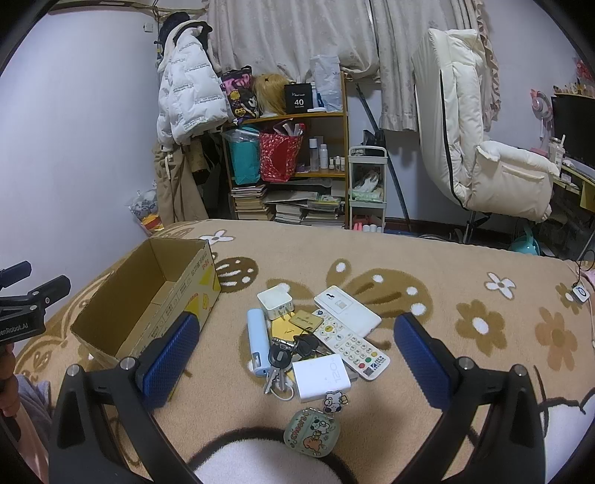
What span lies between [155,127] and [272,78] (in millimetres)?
873

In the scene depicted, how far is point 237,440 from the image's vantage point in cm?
18.7

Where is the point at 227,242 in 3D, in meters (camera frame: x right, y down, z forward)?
(-0.174, -0.013, 0.566)

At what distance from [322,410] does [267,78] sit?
4.457 ft

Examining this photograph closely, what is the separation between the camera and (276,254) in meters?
0.51

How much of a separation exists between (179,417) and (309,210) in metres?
1.19

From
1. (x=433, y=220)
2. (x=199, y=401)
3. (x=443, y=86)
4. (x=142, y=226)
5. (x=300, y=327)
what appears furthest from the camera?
(x=433, y=220)

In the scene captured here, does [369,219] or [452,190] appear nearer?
[452,190]

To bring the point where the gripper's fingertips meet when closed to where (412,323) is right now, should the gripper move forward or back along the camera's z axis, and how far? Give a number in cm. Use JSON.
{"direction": "back", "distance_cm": 3.8}

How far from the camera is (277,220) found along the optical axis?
52.97 inches

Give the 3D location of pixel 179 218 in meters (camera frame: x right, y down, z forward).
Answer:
(-0.708, -0.180, 1.264)

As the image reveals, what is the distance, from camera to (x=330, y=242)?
0.54 m

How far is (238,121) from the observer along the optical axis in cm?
107.0

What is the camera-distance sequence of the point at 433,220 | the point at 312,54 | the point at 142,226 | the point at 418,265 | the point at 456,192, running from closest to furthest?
1. the point at 418,265
2. the point at 456,192
3. the point at 312,54
4. the point at 142,226
5. the point at 433,220

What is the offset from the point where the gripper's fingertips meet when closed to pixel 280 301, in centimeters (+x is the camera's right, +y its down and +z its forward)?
(-2.6, 4.7, 22.5)

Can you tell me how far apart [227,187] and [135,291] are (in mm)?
1111

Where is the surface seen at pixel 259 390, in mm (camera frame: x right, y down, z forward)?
(-47, 180, 248)

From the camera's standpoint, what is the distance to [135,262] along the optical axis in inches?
13.42

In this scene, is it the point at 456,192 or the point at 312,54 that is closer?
the point at 456,192

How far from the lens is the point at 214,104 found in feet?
2.72

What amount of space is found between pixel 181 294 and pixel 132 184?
130.8 cm

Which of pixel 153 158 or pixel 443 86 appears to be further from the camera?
pixel 153 158

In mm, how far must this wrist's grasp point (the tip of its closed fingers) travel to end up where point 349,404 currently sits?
185

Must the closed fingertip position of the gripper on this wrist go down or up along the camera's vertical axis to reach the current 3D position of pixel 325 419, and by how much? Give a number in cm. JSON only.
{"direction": "down", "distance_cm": 14.4}

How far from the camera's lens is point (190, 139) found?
106.2cm

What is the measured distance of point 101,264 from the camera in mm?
994

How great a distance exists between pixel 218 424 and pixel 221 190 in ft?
4.45
